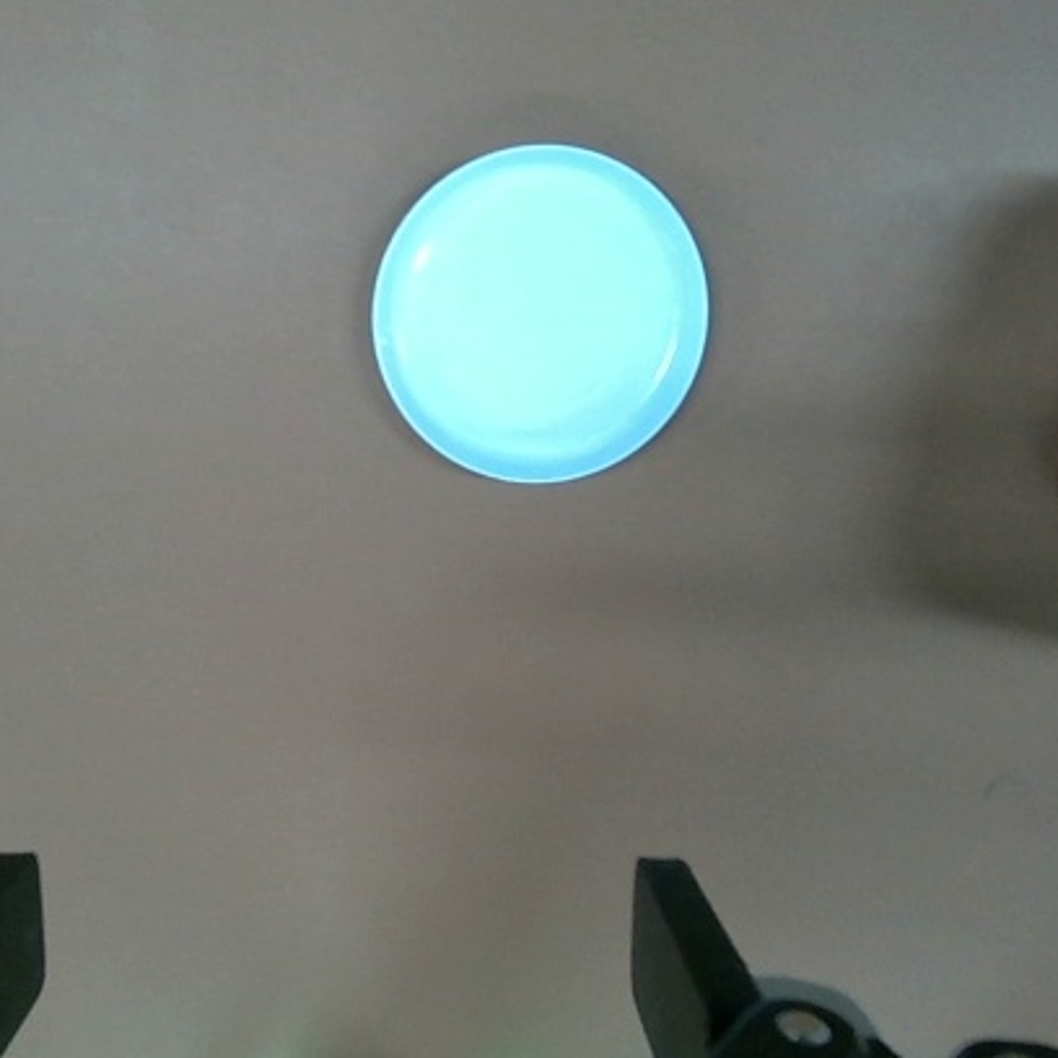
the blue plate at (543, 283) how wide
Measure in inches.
7.3 inches.
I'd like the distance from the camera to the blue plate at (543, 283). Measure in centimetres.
56.8 centimetres.
